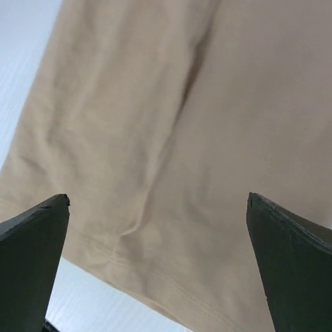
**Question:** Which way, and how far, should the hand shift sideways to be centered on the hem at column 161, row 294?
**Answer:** From here, 0.3 centimeters right.

